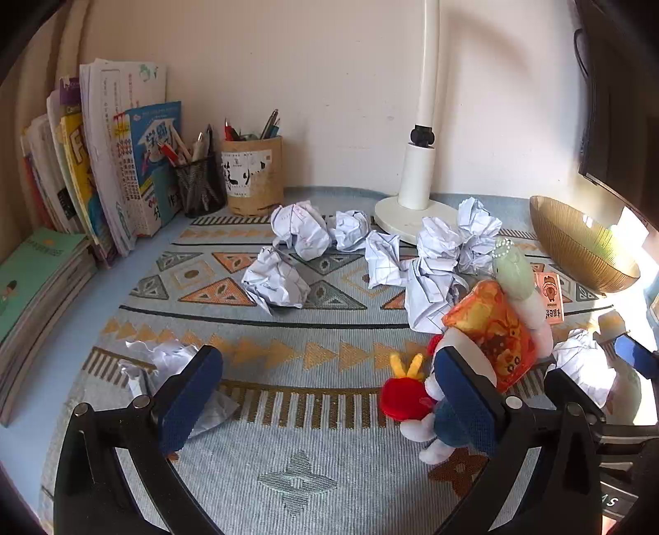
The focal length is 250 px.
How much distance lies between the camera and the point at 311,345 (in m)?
0.19

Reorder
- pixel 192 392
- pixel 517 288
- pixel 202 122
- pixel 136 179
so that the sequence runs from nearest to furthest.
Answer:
1. pixel 192 392
2. pixel 517 288
3. pixel 136 179
4. pixel 202 122

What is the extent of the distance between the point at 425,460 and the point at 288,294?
15.5 cm

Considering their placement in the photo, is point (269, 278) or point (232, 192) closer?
point (269, 278)

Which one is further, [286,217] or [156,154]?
[156,154]

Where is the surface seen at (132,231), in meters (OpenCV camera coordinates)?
(-0.308, -0.070, 0.310)

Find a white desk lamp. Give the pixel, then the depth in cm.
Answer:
[416, 198], 35.7 cm

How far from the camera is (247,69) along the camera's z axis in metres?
0.30

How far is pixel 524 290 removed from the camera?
0.459 ft

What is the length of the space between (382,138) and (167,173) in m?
0.37

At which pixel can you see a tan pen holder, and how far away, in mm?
(253, 177), 335 mm

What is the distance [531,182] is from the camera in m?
0.39

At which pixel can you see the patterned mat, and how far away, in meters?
(288, 445), 0.128 meters

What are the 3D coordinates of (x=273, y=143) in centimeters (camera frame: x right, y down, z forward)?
(-7.6, -18.9, 32.3)

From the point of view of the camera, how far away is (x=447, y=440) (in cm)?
9.8

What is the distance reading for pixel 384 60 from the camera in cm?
29.0

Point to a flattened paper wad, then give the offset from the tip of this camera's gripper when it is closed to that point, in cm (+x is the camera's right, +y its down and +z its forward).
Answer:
(165, 371), offset (-10.5, 2.8, 0.2)

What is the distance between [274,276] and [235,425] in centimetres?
11.6

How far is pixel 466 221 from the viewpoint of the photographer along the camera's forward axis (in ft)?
0.90

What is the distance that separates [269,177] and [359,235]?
0.17 m

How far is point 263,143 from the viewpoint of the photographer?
31.3 cm

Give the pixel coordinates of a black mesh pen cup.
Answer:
(202,185)
